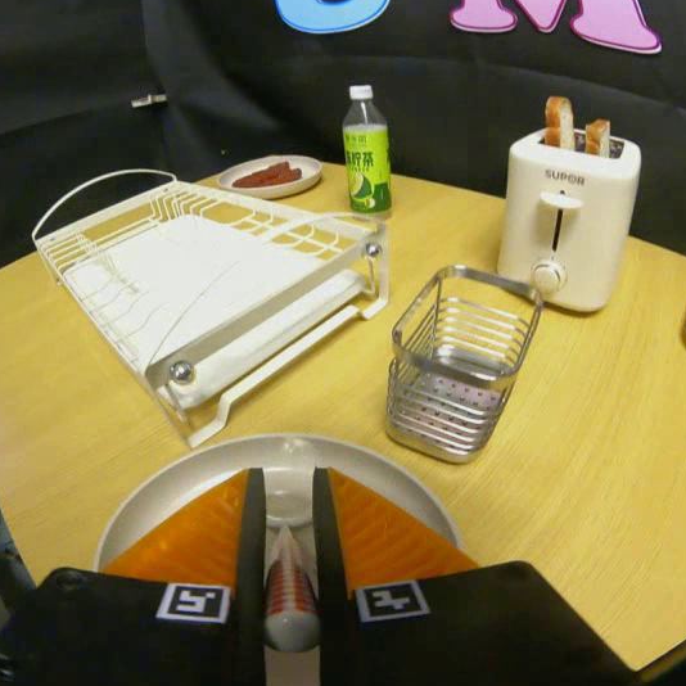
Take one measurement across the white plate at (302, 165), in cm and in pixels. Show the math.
True span ≈ 19.8 cm
Edge pixels: (217, 182), (320, 173)
Span in pixels = √((320 - 217)² + (182 - 173)²) = 103 px
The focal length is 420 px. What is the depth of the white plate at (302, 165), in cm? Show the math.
Distance from the camera = focal length · true span / span in pixels = 420 · 19.8 / 103 = 80.7 cm
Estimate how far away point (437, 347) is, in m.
0.305
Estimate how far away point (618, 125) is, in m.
0.436
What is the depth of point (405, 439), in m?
0.257
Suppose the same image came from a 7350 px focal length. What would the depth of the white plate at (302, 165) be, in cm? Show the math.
Distance from the camera = focal length · true span / span in pixels = 7350 · 19.8 / 103 = 1412.9 cm
